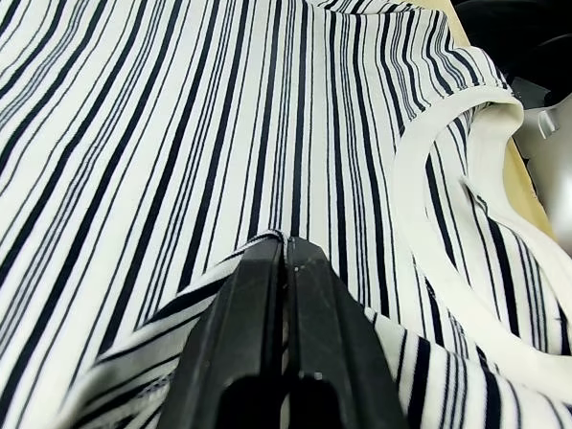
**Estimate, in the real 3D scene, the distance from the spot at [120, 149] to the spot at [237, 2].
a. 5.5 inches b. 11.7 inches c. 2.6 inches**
a. 5.5 inches

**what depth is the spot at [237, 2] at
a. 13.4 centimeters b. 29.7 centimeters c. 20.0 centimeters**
c. 20.0 centimeters

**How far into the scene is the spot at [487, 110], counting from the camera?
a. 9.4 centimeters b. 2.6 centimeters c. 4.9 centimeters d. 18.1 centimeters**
d. 18.1 centimeters

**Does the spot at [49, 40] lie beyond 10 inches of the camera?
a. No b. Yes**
a. No

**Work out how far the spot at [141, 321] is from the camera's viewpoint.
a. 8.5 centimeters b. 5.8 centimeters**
a. 8.5 centimeters

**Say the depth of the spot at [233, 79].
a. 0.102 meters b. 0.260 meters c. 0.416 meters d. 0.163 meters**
d. 0.163 meters

